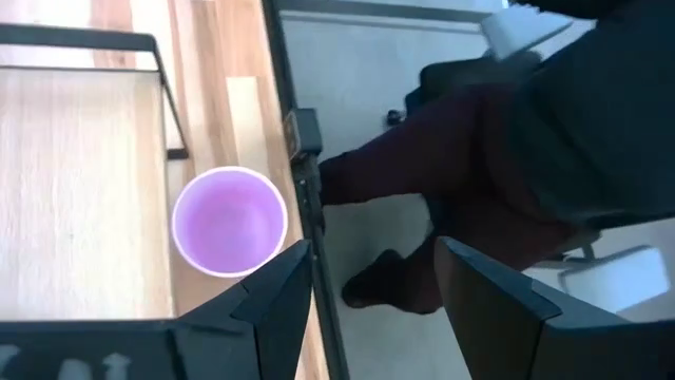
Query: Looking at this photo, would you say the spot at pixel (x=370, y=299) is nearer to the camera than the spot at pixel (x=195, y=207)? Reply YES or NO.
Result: NO
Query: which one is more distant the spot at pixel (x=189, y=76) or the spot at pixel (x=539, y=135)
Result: The spot at pixel (x=539, y=135)
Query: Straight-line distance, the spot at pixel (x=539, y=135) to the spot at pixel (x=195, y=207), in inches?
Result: 18.2 inches
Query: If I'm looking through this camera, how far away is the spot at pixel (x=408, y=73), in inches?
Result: 59.9 inches
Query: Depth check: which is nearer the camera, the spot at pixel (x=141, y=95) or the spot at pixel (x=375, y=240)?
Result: The spot at pixel (x=141, y=95)
